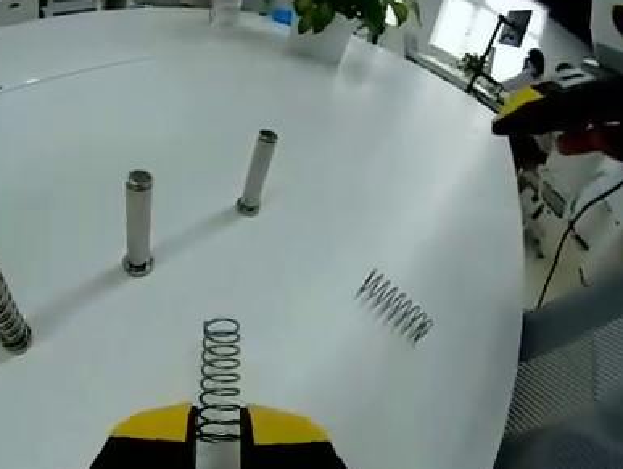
Need the farther of the loose spring at pixel <395, 305> and pixel <115, 368> from the camera.
=> The loose spring at pixel <395, 305> is more distant.
Could you estimate how far pixel <103, 228> is from the camera? Round it.
=> 17 centimeters, roughly.
Distance from the loose spring at pixel <395, 305> to pixel <377, 356>? Round it.
=> My estimate is 4 centimeters.
How far does pixel <459, 34> lie from the point of view of this shot? Round it.
=> About 429 centimeters from the camera.
More than 22 centimeters between the camera and pixel <369, 369>?
=> Nope.
